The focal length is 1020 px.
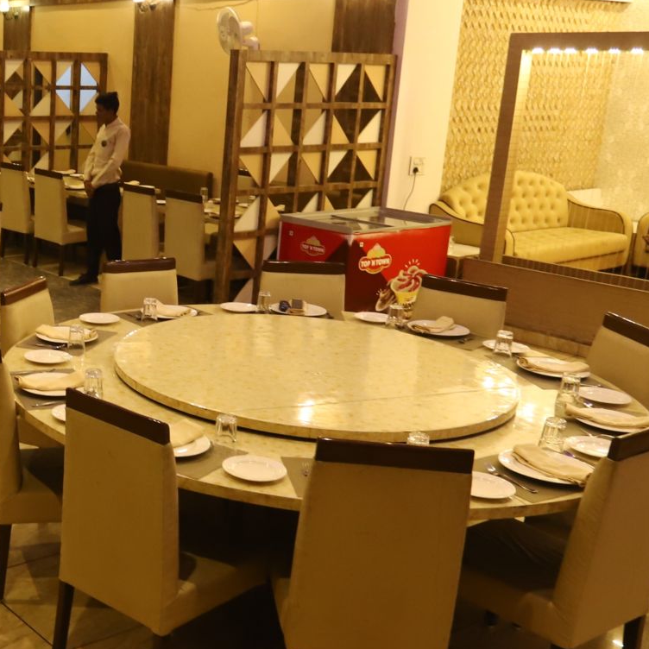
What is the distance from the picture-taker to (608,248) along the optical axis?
905 centimetres

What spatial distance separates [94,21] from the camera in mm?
11024

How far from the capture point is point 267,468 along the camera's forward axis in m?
2.84

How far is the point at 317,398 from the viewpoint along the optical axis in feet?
11.2

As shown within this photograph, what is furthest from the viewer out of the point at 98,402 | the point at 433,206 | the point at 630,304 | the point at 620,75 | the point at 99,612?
the point at 620,75

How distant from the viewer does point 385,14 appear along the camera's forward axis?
25.9 ft

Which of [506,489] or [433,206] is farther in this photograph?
[433,206]

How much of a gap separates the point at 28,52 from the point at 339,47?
369 cm

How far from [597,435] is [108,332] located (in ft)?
6.32

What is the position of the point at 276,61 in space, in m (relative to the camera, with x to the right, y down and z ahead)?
(-0.33, -1.77, 6.90)

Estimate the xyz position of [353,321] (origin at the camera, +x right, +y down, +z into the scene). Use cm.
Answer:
(13, -1, 469)

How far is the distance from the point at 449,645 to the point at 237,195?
444cm

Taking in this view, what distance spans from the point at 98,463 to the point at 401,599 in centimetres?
88

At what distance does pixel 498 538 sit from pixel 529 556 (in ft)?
0.45

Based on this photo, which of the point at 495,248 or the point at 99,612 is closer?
the point at 99,612

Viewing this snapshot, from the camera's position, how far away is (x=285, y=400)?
335cm

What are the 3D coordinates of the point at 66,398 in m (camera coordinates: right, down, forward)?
(-0.74, 0.21, 2.88)

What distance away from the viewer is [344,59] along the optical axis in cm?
740

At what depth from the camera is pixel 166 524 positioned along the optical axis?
2.67 meters

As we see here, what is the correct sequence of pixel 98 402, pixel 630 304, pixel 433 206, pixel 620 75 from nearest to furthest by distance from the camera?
pixel 98 402 → pixel 630 304 → pixel 433 206 → pixel 620 75

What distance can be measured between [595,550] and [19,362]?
6.66ft

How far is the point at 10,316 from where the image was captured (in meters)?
4.00

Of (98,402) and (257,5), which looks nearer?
(98,402)
